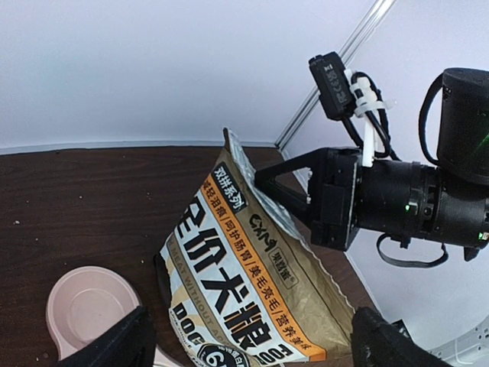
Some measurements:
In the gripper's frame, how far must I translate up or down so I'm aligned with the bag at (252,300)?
down 3.9 inches
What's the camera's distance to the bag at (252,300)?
8.9 inches
